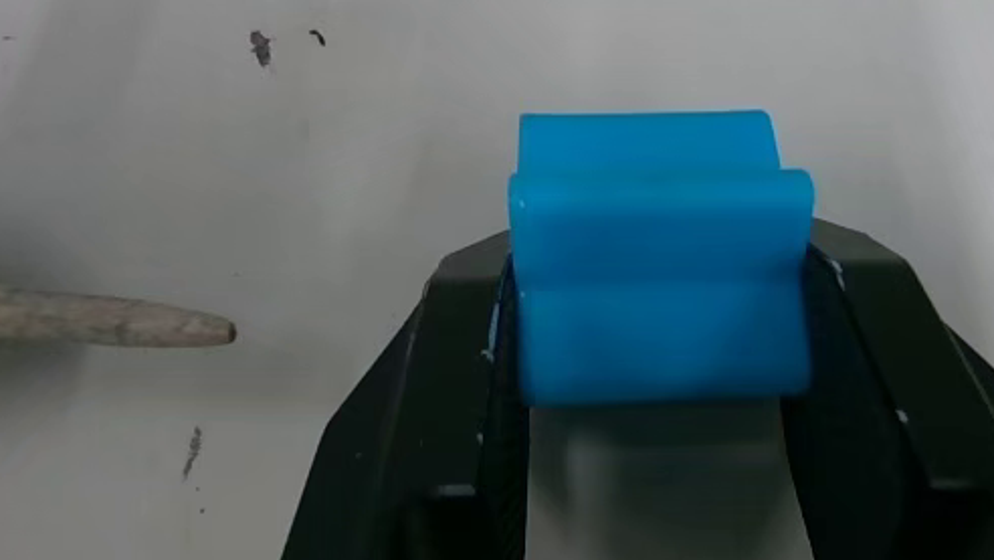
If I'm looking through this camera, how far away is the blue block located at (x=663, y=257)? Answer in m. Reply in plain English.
Roughly 0.078 metres.
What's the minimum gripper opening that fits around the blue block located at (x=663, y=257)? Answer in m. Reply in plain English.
Around 0.029 metres across.
